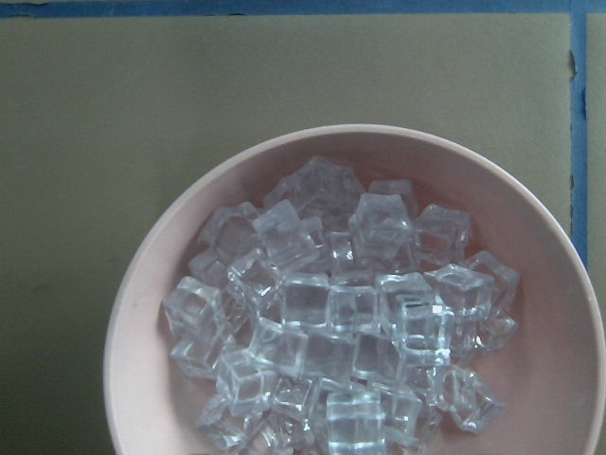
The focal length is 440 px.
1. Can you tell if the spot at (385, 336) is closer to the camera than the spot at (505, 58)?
yes
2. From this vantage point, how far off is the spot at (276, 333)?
20.8 cm
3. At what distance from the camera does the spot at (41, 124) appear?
27.1 cm
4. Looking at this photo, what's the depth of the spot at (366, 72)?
27.1 cm
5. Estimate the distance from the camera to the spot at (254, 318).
21.7 cm
